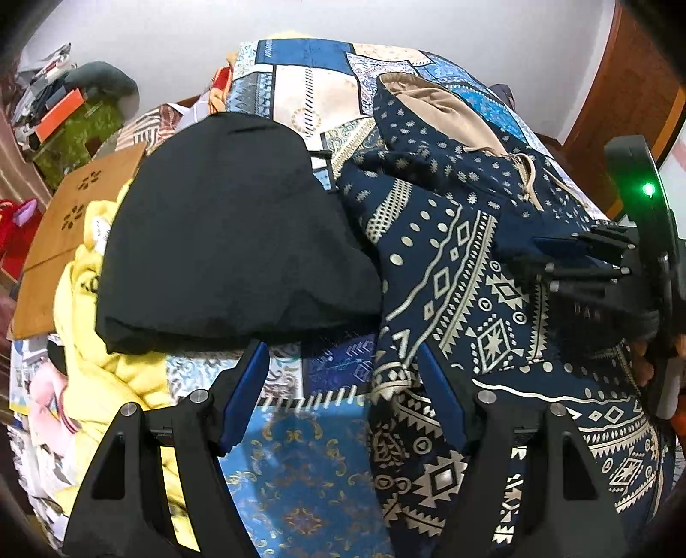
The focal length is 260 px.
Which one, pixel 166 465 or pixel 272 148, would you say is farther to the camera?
pixel 272 148

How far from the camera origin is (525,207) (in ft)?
0.757

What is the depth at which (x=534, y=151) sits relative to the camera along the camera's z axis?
28.6 cm

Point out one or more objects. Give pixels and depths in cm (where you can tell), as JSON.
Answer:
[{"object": "navy hoodie", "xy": [463, 266], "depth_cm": 18.2}, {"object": "wooden board", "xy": [64, 223]}, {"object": "wooden door", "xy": [626, 77]}, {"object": "beige-lined hood", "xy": [433, 107], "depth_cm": 33.3}, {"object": "folded black garment", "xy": [223, 231], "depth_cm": 16.5}, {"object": "patchwork bedspread", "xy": [309, 89], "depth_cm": 38.9}]

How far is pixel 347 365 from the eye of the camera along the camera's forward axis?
7.68 inches

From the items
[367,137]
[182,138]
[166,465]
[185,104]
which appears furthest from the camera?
[185,104]

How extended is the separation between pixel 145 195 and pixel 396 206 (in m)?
0.220

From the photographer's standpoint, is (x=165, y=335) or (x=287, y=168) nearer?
(x=165, y=335)

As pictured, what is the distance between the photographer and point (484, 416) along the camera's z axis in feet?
0.205

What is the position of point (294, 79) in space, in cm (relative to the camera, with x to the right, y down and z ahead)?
(-9.0, -36.3, 38.1)

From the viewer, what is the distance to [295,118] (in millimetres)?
388

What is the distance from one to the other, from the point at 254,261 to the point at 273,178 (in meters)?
0.091

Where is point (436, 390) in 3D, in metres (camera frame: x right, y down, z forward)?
(0.035, 0.044, 0.089)

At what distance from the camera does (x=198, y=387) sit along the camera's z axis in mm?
173

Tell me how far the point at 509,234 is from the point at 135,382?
1.190ft

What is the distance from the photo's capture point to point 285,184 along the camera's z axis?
0.685 feet

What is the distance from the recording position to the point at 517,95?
116.5cm

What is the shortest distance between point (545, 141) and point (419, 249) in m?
2.339
